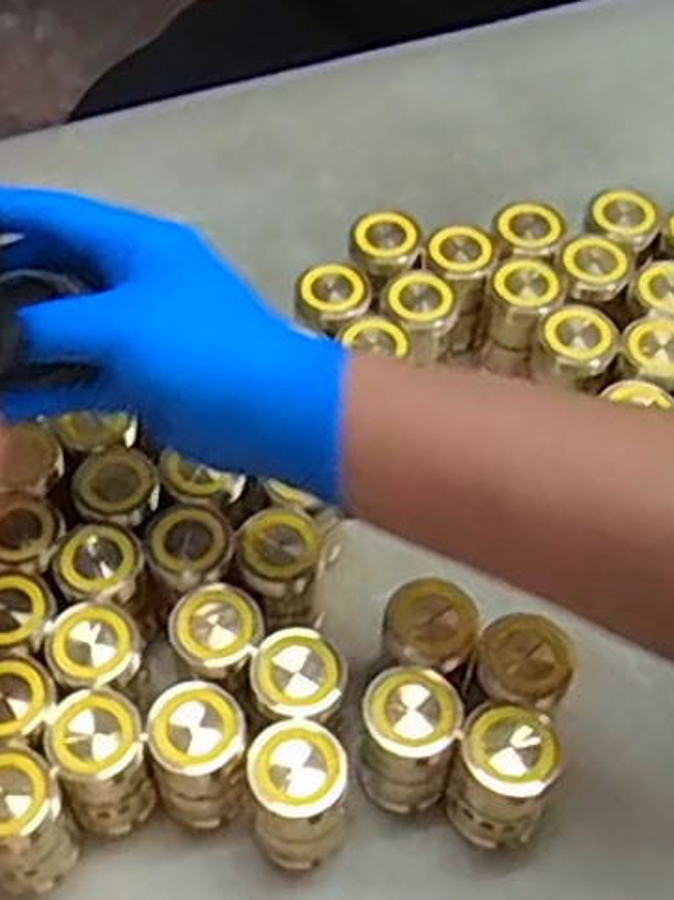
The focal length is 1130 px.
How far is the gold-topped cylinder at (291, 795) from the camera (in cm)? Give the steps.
Endpoints: (297, 718), (297, 873)
True span ≈ 6.2 cm
Span in pixels = 873 - 718 = 155 px
Depth = focal length × true span / span in pixels = 1130 × 6.2 / 155 = 45.2 cm
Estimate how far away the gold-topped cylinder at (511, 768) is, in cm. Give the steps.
Endpoints: (503, 703), (503, 850)
True span ≈ 5.8 cm
Span in pixels = 850 - 703 = 147 px
Depth = focal length × true span / span in pixels = 1130 × 5.8 / 147 = 44.6 cm
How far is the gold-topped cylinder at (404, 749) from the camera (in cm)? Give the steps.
Endpoints: (411, 666), (411, 814)
True span ≈ 6.1 cm
Span in pixels = 814 - 666 = 148 px
Depth = focal length × true span / span in pixels = 1130 × 6.1 / 148 = 46.6 cm
